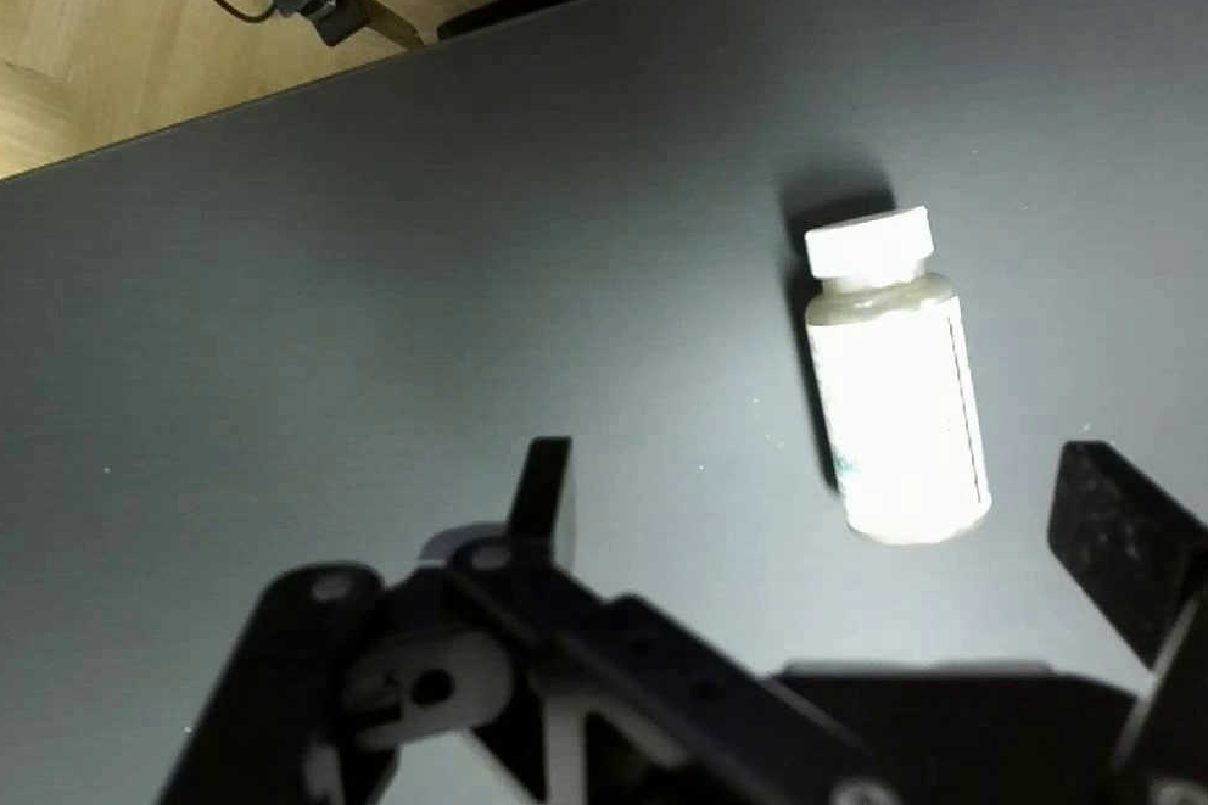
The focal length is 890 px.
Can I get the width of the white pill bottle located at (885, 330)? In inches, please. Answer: 1.9 in
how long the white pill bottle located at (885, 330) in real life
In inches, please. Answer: 4.4 in
